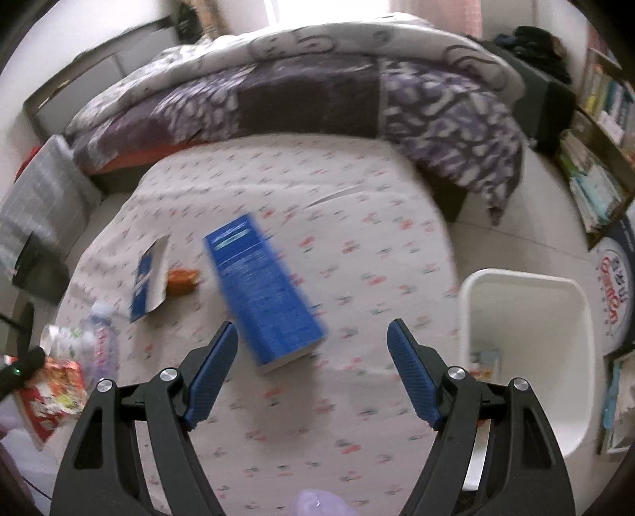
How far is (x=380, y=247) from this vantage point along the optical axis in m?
0.229

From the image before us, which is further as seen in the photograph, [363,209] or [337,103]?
[337,103]

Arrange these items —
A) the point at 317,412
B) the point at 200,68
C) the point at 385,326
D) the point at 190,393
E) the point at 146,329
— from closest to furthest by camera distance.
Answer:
the point at 190,393 < the point at 317,412 < the point at 385,326 < the point at 146,329 < the point at 200,68

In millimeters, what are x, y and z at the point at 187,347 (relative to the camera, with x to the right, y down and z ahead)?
(-123, 83, 208)

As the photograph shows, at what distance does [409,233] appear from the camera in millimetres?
232

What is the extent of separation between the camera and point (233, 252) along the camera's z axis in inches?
8.17

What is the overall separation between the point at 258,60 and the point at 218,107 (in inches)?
6.63

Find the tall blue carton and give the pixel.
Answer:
(266, 293)

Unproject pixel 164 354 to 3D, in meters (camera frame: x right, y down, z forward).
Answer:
(-0.152, 0.094, 0.207)

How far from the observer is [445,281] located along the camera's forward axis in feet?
0.657

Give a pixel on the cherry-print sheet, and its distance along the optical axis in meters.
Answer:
(357, 238), 0.238 meters

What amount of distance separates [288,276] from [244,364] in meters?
0.088

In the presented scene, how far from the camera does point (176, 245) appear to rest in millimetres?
273

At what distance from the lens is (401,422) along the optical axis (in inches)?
5.95

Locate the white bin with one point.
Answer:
[524,285]

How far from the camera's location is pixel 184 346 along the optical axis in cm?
20.9

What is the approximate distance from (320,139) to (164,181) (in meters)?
0.274

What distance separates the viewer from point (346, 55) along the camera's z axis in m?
0.346

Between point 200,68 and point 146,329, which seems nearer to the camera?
point 146,329

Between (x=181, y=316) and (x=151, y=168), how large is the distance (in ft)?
1.202
